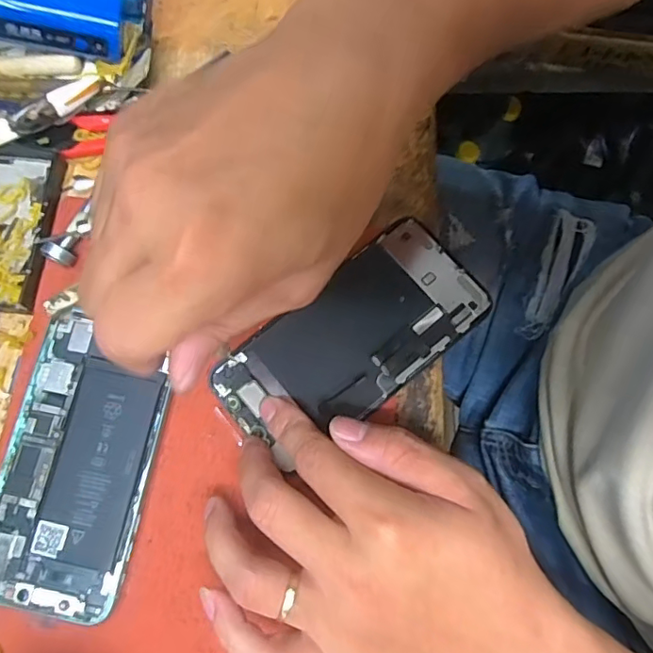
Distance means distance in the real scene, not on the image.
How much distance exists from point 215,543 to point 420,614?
8.7cm

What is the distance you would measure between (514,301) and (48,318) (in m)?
0.331

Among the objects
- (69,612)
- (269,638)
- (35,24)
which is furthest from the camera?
(35,24)

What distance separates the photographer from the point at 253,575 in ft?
0.693

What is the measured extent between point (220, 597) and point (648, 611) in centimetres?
27.3

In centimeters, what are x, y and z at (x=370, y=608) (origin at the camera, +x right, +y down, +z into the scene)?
(1.7, 10.8, 20.8)

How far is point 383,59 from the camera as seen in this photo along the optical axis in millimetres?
168

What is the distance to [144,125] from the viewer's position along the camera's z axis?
165mm

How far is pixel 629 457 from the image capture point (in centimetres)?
29.9

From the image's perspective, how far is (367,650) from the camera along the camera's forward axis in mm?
212

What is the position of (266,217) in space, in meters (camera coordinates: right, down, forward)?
(-0.017, -0.031, 0.156)

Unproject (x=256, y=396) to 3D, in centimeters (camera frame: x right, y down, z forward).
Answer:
(-3.6, 3.6, 27.7)

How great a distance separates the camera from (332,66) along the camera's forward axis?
16.7cm

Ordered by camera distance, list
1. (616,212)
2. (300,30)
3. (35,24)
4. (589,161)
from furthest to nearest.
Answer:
(589,161) → (616,212) → (35,24) → (300,30)

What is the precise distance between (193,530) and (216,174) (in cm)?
18.6

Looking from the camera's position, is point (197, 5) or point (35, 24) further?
point (197, 5)

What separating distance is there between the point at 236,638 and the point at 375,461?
0.291 feet

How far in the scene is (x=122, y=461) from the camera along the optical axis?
0.874 feet

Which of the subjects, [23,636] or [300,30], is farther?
[23,636]

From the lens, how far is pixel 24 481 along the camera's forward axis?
263 millimetres

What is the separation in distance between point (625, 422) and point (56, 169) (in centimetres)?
35.6

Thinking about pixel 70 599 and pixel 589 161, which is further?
pixel 589 161

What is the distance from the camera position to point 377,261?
0.297 meters
